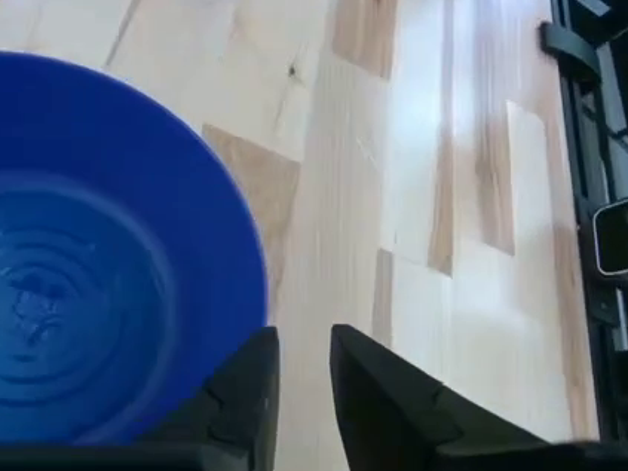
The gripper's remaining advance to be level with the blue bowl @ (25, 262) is 0.05 metres.
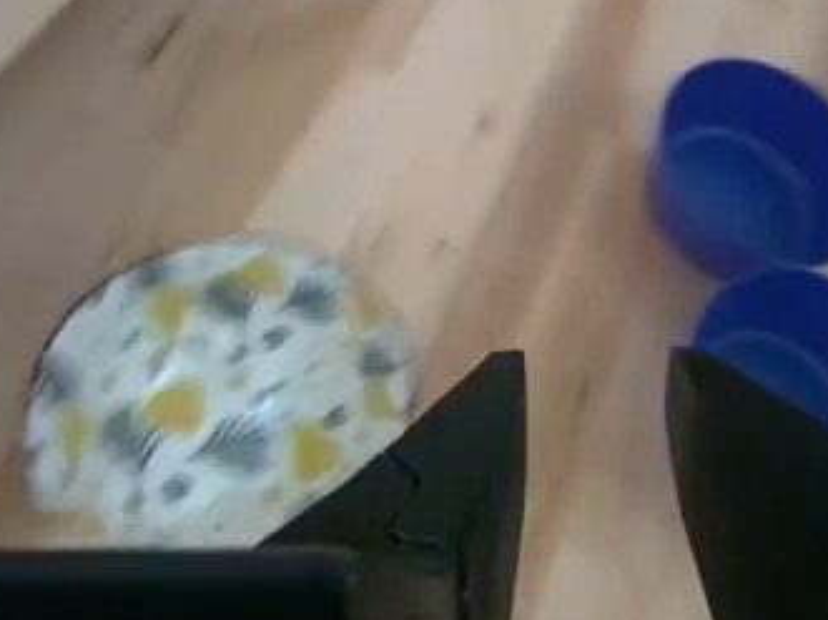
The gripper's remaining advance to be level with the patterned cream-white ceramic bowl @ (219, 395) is 0.18 metres.
